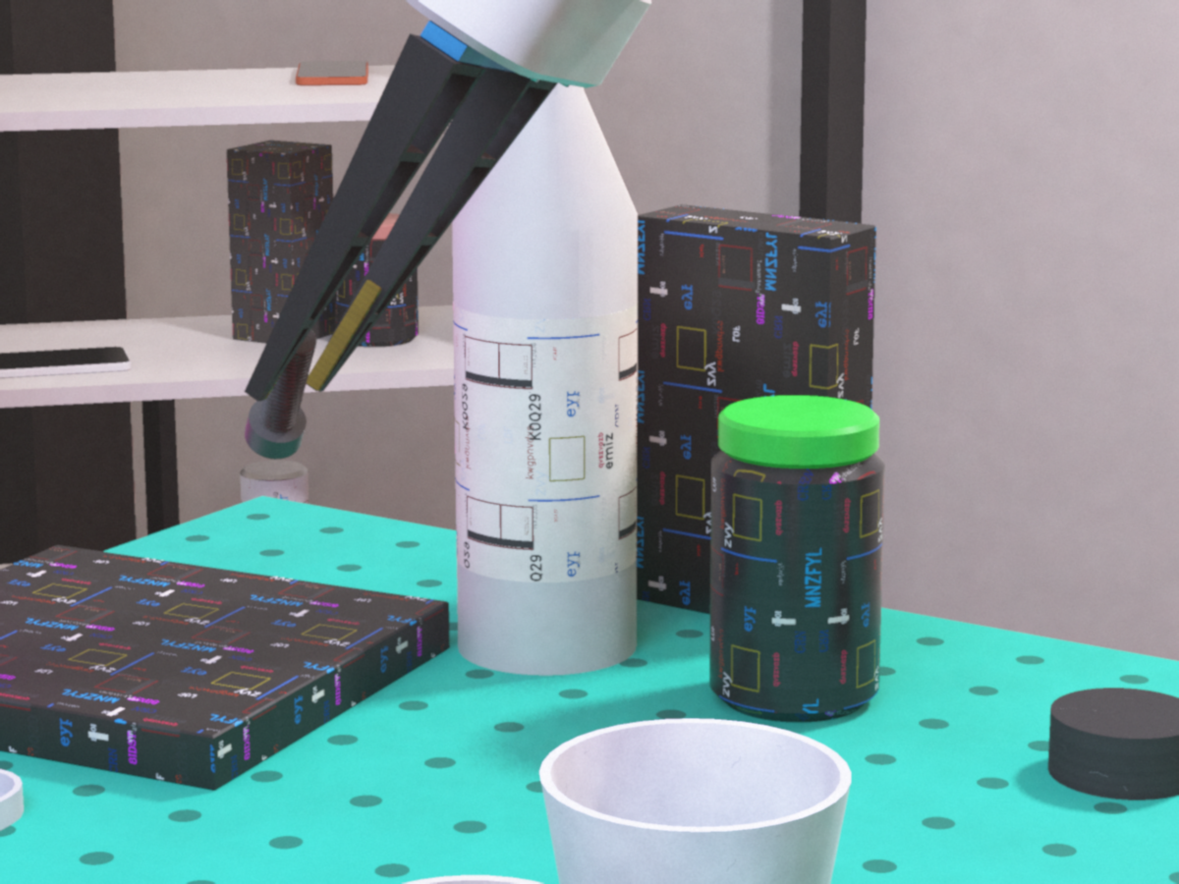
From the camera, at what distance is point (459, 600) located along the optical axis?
1156 millimetres

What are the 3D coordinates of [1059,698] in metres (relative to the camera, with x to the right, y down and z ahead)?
(0.177, 0.097, 1.034)

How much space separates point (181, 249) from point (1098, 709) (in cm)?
353.4

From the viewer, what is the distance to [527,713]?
1.089 meters

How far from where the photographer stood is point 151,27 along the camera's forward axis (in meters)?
4.364

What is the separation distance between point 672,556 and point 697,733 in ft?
1.253

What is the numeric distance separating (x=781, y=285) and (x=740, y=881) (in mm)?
439

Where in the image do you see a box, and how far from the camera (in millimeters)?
(190, 661), 1084 millimeters

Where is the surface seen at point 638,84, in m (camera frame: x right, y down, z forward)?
(0.069, -0.507, 3.897)

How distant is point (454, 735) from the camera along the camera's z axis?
1065 millimetres

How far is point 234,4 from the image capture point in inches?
167.87

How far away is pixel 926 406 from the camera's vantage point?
375.3 cm

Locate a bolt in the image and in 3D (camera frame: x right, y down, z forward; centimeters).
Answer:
(282, 409), at (-9.7, -1.0, 86.4)

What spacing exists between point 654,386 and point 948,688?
0.630 feet

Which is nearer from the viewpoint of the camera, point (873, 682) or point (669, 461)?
point (873, 682)

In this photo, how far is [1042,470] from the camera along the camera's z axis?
3.678 meters

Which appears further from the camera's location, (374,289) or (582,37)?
(374,289)

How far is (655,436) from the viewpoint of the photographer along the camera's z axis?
1210mm

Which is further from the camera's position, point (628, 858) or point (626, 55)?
point (626, 55)
